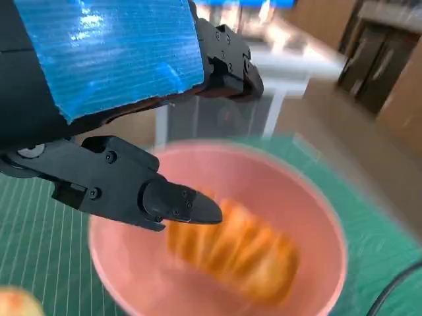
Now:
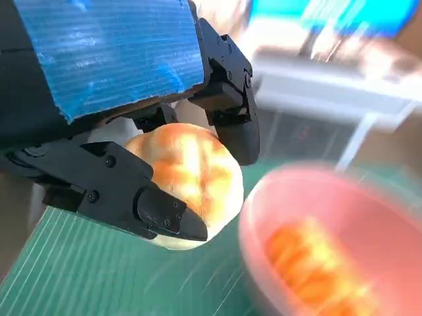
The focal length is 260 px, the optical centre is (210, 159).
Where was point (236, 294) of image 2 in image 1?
hidden
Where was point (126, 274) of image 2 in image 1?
out of view
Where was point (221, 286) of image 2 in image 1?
hidden
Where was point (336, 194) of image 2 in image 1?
[231, 158]
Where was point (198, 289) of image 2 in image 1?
[84, 291]
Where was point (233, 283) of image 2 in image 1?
hidden
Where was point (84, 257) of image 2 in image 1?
out of view
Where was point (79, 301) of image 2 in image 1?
out of view
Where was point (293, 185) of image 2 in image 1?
[182, 156]
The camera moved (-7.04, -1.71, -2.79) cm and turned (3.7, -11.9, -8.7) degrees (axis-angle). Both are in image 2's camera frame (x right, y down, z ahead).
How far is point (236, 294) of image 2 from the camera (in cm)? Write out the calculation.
Same point in image 1: hidden, so can't triangulate
Depth ~ 27.4 cm
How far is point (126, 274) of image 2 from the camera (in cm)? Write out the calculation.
Same point in image 1: out of view, so can't triangulate
Depth ~ 27.6 cm
